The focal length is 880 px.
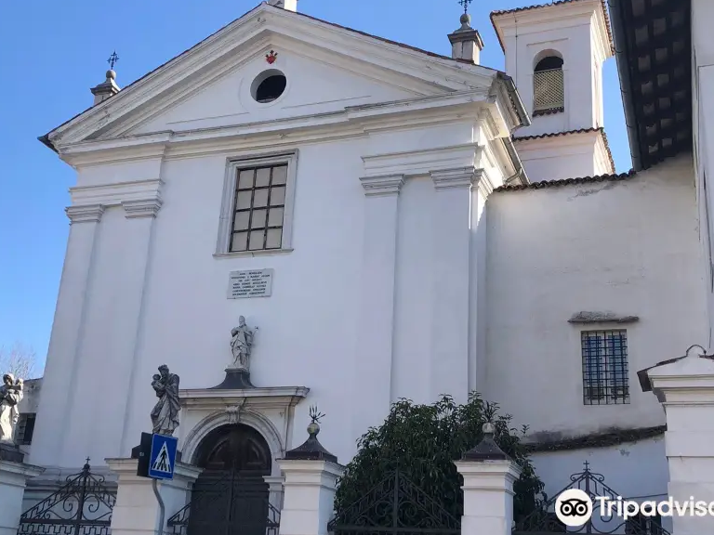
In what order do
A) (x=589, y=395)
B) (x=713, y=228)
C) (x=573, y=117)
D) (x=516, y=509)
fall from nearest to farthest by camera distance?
(x=713, y=228), (x=516, y=509), (x=589, y=395), (x=573, y=117)

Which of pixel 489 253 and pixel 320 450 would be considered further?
pixel 489 253

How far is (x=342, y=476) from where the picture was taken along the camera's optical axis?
39.4 feet

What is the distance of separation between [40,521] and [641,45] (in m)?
9.98

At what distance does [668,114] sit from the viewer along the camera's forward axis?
13.7 meters

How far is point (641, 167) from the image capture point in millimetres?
15248

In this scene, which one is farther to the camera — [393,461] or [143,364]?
[143,364]

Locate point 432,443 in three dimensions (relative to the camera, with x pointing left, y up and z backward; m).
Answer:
(-0.99, -2.31, -11.60)

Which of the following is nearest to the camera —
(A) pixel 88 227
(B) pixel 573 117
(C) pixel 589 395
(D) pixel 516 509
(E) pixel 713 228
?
(E) pixel 713 228

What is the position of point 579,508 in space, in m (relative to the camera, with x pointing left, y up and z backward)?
(-2.35, -2.55, -9.37)

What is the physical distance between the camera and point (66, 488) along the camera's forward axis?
35.8 ft

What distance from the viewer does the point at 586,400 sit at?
1447 centimetres

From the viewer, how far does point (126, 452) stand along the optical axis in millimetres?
15401

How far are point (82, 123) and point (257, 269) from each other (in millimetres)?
5314

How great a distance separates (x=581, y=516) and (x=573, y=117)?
599 inches

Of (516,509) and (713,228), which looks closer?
(713,228)

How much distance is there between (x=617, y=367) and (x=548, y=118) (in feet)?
33.5

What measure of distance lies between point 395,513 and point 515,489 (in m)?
3.18

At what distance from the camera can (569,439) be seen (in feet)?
45.9

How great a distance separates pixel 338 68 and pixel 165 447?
9152mm

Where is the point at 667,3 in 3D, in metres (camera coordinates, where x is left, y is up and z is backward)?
(-3.95, 3.36, -11.30)

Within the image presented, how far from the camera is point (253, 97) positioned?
17533 mm

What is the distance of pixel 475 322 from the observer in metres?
14.6
